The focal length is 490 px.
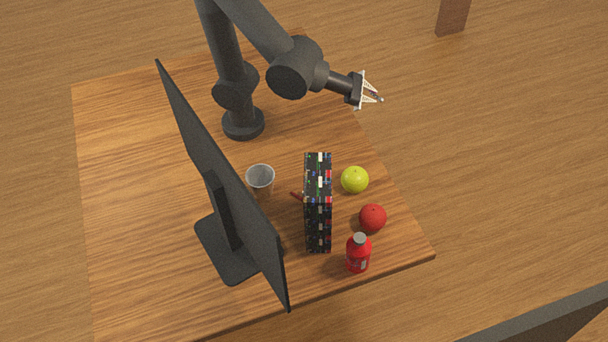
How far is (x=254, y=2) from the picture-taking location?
1.067 m

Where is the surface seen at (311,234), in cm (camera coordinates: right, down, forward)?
(1.7, 15.1, 116.2)

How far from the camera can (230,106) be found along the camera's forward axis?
1.371 meters

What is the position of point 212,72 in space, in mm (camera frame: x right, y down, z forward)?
(-315, -336, 1670)

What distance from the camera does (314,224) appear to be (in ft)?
3.698

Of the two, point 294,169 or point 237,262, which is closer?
point 237,262

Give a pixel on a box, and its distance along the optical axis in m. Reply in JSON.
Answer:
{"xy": [317, 201], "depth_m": 1.054}

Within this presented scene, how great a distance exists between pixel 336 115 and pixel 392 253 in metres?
0.502

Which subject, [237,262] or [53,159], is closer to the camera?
[237,262]

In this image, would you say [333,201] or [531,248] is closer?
[333,201]

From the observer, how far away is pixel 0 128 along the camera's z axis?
2505 mm

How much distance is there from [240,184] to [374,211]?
0.475 metres

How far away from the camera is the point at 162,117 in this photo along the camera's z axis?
5.081 feet

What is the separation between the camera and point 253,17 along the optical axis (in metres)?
1.062

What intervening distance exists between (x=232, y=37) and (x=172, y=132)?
16.45 inches

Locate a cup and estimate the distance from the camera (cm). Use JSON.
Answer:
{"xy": [260, 179], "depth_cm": 136.1}

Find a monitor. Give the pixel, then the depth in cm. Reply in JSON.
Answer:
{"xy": [228, 207], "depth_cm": 109.4}

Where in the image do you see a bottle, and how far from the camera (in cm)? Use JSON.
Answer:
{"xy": [357, 253], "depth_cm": 112.7}

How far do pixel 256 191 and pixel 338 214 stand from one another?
0.230 meters

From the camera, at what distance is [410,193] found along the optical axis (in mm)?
2171

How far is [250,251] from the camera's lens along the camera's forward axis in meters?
1.135
